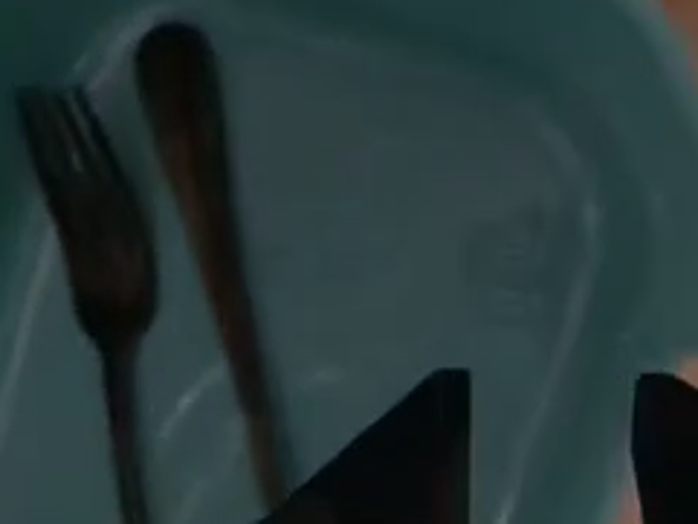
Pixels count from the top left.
The surface at (65,262) and the surface at (589,134) sit about 14cm from each other.
Of the surface at (589,134) and the surface at (111,151), the one nearer the lens is the surface at (589,134).
The distance between the lens and the surface at (88,131) is 25cm.
The photo places the surface at (363,235) at a depth of 24cm.
Relative to the camera, the surface at (65,262) sits at a depth of 26cm.
Seen from the camera, the surface at (511,68) lies at a depth of 21cm.
Seen from the camera, the surface at (600,331) lies at a depth of 21cm.
